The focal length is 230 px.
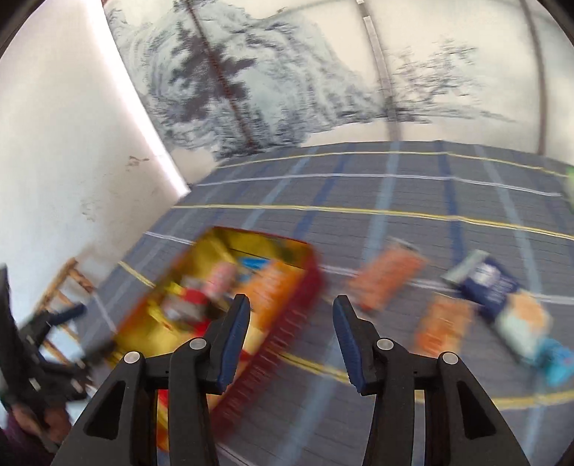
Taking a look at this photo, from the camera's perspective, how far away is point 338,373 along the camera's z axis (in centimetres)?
16.2

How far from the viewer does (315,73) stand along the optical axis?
54.4cm

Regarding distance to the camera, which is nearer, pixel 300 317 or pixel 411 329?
pixel 411 329

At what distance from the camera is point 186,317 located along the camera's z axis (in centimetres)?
21.5

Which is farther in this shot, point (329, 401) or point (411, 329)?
point (411, 329)

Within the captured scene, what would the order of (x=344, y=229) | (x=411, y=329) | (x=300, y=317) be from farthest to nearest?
(x=344, y=229), (x=300, y=317), (x=411, y=329)

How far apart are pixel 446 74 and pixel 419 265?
1.835ft

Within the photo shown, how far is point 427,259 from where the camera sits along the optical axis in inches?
8.50

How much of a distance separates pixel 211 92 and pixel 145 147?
0.522 m

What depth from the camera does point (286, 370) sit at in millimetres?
178

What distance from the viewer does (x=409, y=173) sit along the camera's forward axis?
352mm

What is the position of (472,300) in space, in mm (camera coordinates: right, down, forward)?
(169, 60, 150)

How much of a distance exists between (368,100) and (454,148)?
0.945ft

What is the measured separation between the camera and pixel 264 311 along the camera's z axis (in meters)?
0.201

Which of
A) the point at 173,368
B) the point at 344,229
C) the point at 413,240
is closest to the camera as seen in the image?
the point at 173,368

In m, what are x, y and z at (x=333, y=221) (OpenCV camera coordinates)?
(0.065, -0.017, 0.318)

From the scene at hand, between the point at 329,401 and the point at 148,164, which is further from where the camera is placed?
the point at 148,164

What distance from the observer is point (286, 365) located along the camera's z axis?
182 mm

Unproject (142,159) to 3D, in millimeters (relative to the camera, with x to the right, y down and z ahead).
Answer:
(-724, -374, 945)

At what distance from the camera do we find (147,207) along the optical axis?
3.306 ft

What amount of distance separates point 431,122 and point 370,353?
66.5 cm

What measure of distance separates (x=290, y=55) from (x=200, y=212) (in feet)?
1.691

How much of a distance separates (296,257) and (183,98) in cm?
85.3
